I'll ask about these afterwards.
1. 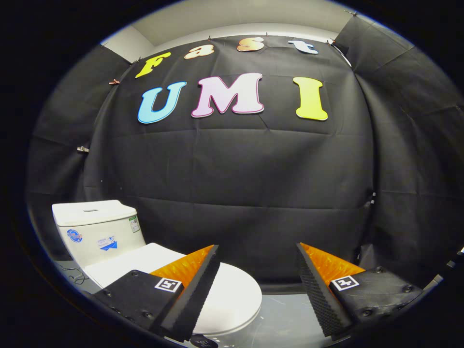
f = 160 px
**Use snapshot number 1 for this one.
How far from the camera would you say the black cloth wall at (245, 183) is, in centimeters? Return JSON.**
{"result_cm": 66.0}

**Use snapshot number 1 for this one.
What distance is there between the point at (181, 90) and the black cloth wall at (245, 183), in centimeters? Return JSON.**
{"result_cm": 70.3}

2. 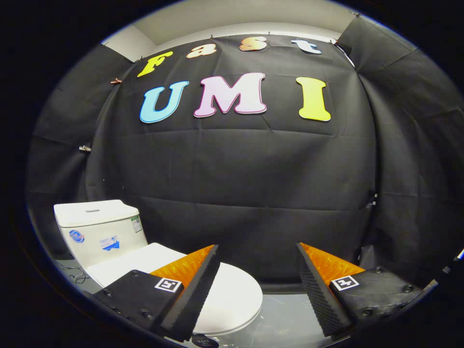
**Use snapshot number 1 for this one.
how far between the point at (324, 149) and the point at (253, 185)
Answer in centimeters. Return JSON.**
{"result_cm": 36.7}

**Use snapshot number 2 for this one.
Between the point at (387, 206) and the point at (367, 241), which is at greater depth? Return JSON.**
{"result": "point at (367, 241)"}

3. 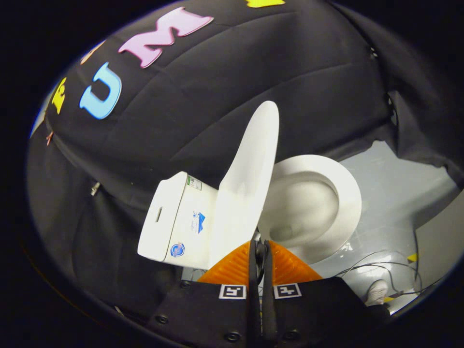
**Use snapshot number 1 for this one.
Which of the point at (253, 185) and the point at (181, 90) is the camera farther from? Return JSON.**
{"result": "point at (181, 90)"}

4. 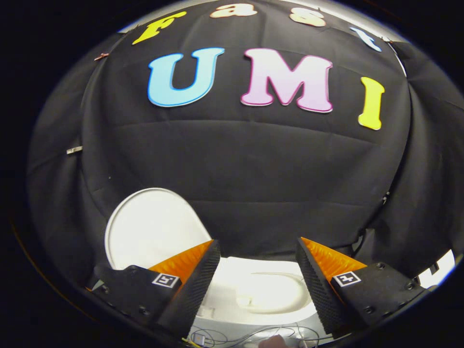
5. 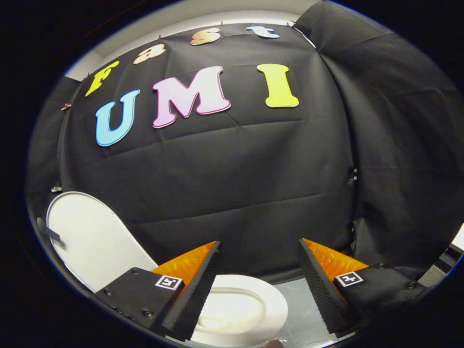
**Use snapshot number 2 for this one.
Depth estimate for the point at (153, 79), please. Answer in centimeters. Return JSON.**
{"result_cm": 82.0}

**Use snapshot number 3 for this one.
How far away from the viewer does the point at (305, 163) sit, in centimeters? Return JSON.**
{"result_cm": 43.8}

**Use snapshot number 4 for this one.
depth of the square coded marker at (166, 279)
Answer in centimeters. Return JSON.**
{"result_cm": 6.8}

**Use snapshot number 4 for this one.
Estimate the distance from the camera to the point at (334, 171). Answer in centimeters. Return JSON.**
{"result_cm": 59.9}

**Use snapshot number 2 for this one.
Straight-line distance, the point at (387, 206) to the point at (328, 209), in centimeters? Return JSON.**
{"result_cm": 31.2}

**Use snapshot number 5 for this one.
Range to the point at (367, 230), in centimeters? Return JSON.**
{"result_cm": 55.0}

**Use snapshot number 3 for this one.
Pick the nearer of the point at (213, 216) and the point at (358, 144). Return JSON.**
{"result": "point at (213, 216)"}

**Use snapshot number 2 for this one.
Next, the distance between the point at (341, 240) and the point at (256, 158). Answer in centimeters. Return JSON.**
{"result_cm": 61.6}

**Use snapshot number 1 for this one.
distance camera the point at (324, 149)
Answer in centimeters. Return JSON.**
{"result_cm": 60.8}

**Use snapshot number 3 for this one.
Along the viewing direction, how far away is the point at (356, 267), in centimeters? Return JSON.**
{"result_cm": 37.9}

